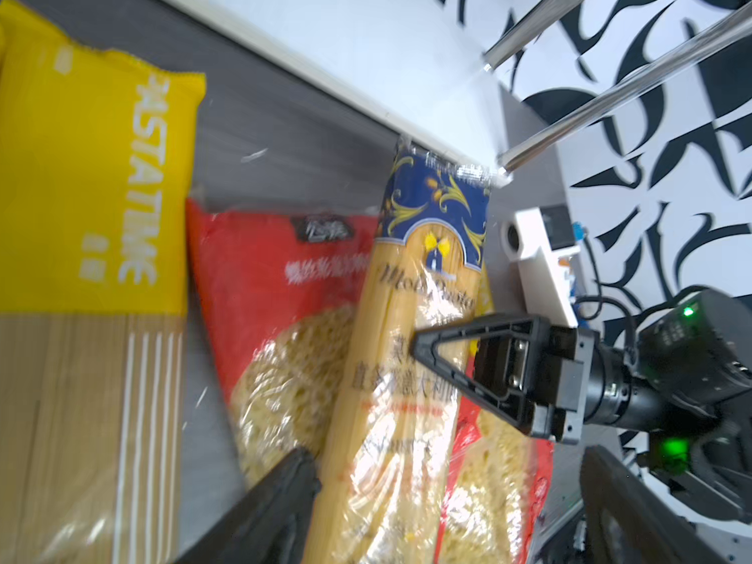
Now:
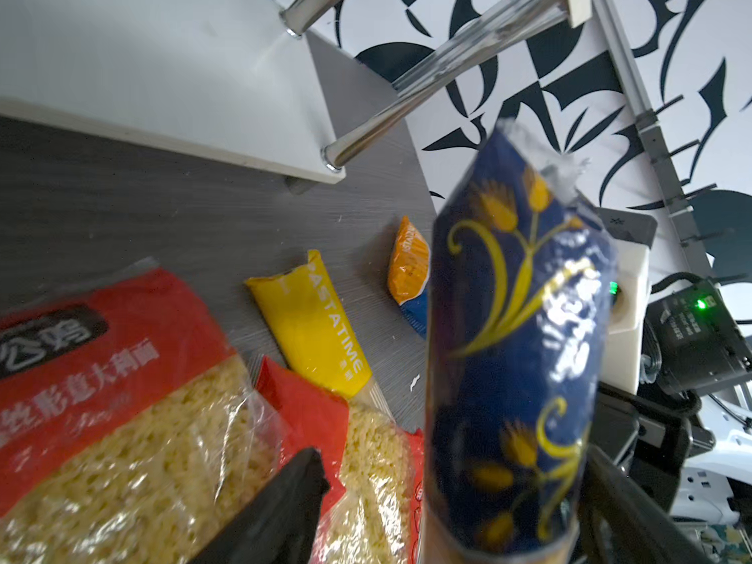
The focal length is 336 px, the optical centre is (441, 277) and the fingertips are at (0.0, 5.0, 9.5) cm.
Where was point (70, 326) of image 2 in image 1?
[339, 225]
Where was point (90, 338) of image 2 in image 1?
[346, 238]
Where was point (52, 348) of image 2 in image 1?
[329, 235]
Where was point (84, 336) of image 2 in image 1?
[344, 234]
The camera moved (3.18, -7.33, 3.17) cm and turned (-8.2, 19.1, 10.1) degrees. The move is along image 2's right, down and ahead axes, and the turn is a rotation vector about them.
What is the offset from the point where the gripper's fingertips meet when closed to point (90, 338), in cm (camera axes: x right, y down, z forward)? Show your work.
In image 1: (346, 238)
Lens distortion: small
Without the rotation = (346, 238) rotated by (8.2, -19.1, -10.1) degrees = (190, 209)
Disparity in y = 209 - 338 = -129 px
Pixels from centre = 209 - 277 = -68 px
Depth = (focal length · move down - pixels from centre · move ahead) / disparity = (336 · (-7.33) - (-68) · 3.17) / (-129) = (-2462.88 - (-215.56)) / (-129) = -2247.32 / (-129) = 17.4 cm
Right of the camera ≈ -18.3 cm
Down from the camera ≈ 3.0 cm
Offset = (right, down, depth) - fingertips = (-18.3, 3.0, 17.4) - (0.0, 5.0, 9.5) = (-18.3, -2.0, 7.9) cm
Would closing now pinch that exact spot? no
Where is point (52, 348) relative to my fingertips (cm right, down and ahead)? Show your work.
In image 1: (329, 235)
Lens distortion: small
Without the rotation = (329, 235) rotated by (8.2, -19.1, -10.1) degrees = (165, 208)
Disparity in y = 208 - 348 = -140 px
Pixels from centre = 208 - 277 = -69 px
Depth = (focal length · move down - pixels from centre · move ahead) / disparity = (336 · (-7.33) - (-69) · 3.17) / (-140) = (-2462.88 - (-218.73)) / (-140) = -2244.15 / (-140) = 16.0 cm
Right of the camera ≈ -18.6 cm
Down from the camera ≈ 3.2 cm
Offset = (right, down, depth) - fingertips = (-18.6, 3.2, 16.0) - (0.0, 5.0, 9.5) = (-18.6, -1.8, 6.5) cm
Would closing now pinch that exact spot? no
